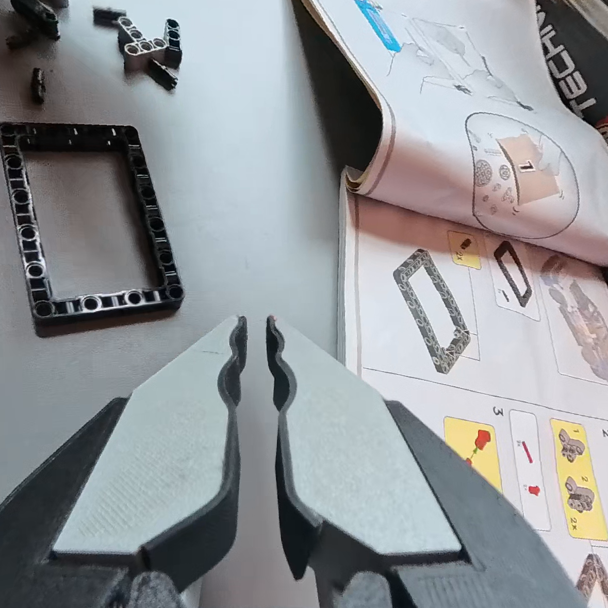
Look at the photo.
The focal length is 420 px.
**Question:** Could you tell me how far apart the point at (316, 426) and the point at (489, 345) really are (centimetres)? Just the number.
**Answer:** 16.9

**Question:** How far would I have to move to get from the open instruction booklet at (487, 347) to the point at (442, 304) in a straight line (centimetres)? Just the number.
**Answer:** 3.3

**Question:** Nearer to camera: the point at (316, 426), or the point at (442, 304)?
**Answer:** point at (316, 426)

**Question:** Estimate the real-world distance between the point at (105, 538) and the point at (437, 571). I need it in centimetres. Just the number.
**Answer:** 5.1

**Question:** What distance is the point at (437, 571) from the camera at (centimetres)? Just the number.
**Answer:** 6.0

